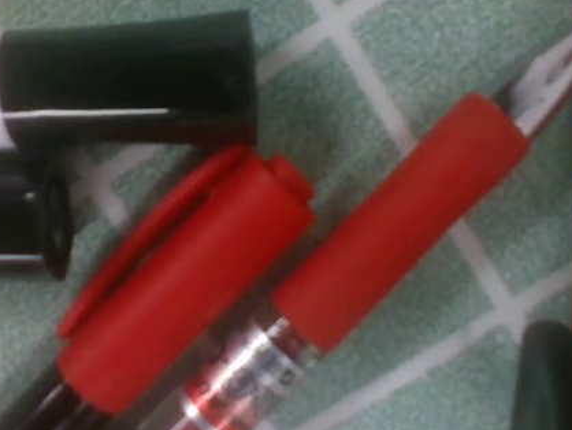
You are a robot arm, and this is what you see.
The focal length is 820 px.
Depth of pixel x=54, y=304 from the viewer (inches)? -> About 4.7 in.
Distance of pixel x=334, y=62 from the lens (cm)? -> About 11.6 cm.
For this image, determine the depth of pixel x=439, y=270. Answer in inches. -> About 4.8 in.
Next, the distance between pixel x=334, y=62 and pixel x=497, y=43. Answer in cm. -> About 2.3 cm.
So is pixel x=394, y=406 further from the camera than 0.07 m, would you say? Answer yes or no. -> Yes.
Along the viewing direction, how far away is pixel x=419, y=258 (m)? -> About 0.111 m.
